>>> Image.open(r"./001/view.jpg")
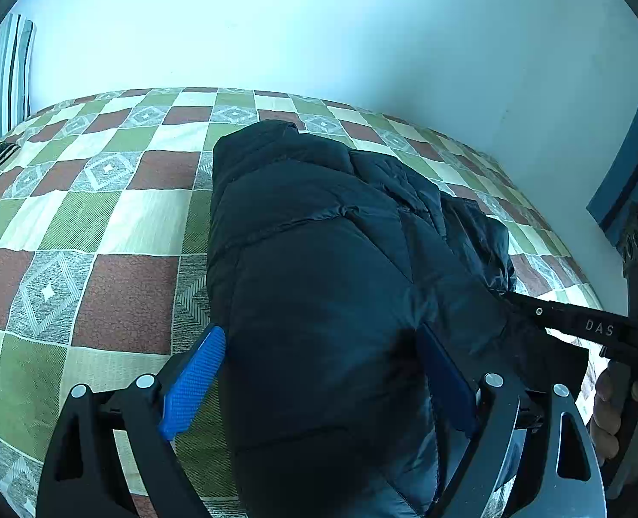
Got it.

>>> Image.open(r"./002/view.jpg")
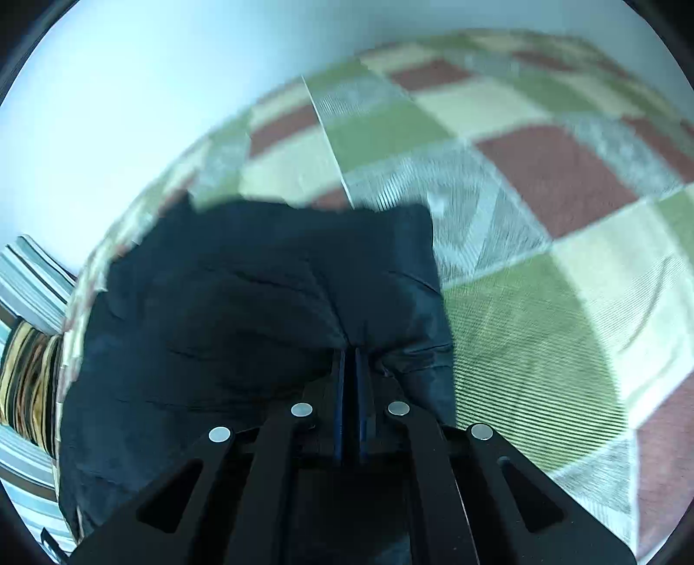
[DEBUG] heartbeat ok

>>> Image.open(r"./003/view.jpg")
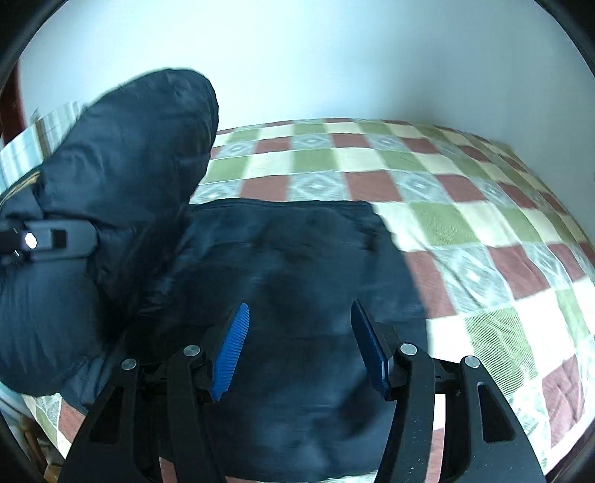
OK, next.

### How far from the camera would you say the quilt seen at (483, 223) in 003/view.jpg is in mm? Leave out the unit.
295

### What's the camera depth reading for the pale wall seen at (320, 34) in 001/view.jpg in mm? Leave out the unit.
560

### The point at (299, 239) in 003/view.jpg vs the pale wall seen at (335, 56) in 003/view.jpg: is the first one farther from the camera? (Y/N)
N

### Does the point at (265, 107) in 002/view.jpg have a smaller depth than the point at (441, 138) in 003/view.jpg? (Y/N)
Y

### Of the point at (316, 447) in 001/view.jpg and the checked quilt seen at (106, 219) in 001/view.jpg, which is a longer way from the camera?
checked quilt seen at (106, 219) in 001/view.jpg

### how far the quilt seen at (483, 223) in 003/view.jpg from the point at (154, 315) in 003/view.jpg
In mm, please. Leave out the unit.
485

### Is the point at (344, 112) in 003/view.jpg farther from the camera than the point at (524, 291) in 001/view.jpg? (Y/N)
Y

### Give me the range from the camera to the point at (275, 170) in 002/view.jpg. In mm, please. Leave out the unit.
240

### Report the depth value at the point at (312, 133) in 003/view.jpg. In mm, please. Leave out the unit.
578

